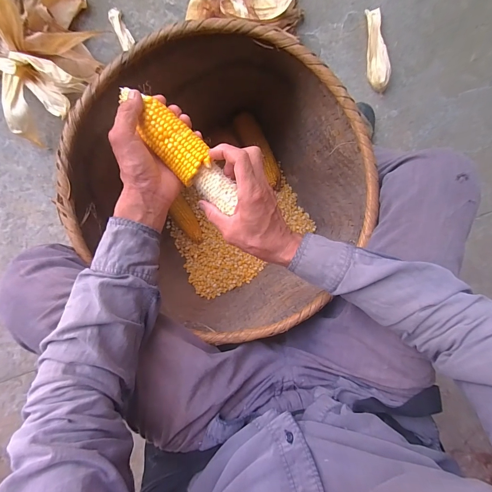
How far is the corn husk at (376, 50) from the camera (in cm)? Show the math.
Endpoints: (377, 8), (379, 93)
True size ≈ 24.2 cm
Apparent size = √((379 − 377)² + (93 − 8)²) = 85 px
Focal length ≈ 280 px
Distance from the camera = focal length × true size / apparent size = 280 × 24.2 / 85 = 79.7 cm
